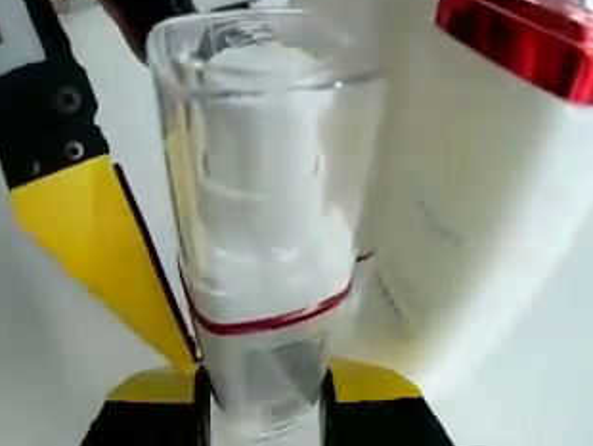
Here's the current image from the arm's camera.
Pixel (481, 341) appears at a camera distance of 9.4 cm.
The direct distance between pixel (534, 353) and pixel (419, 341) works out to 8.7 cm.
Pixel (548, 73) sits 4.7 cm from the camera.
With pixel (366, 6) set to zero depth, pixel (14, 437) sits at 2.1 cm.
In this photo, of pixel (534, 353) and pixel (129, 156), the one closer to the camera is pixel (534, 353).
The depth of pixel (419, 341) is 9.7 cm.
